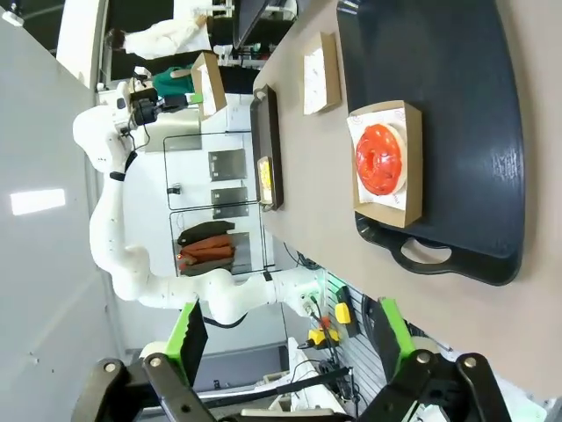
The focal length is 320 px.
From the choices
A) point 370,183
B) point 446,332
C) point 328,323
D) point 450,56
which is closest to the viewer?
point 450,56

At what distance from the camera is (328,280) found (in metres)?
1.04

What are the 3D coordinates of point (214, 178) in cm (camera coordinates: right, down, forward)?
(-95.0, -56.0, 441.8)

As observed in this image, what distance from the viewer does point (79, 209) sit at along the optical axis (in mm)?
3348

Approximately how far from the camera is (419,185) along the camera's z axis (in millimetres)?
347

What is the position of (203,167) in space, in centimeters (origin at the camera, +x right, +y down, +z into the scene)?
(-111.1, -72.2, 437.7)

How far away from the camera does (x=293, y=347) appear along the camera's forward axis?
51.63 inches

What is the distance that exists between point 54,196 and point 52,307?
3.723ft

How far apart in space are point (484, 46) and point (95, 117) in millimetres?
837

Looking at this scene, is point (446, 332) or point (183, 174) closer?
point (446, 332)

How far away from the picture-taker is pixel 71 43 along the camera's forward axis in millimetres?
3294

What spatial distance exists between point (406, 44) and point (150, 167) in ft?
14.37

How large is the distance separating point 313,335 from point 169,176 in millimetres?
3788

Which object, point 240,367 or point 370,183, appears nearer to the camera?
point 370,183

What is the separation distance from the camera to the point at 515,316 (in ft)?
0.78

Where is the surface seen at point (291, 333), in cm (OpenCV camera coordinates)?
(14.4, 162.1, 429.0)

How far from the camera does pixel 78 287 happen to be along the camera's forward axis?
3031mm

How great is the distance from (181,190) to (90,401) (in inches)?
176.18

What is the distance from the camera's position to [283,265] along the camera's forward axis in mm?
4219

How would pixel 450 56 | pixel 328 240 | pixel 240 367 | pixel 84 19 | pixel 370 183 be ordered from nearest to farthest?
1. pixel 450 56
2. pixel 370 183
3. pixel 328 240
4. pixel 84 19
5. pixel 240 367

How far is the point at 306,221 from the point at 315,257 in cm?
9.6

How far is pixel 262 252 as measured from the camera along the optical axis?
15.073ft

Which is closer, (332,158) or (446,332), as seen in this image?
(446,332)
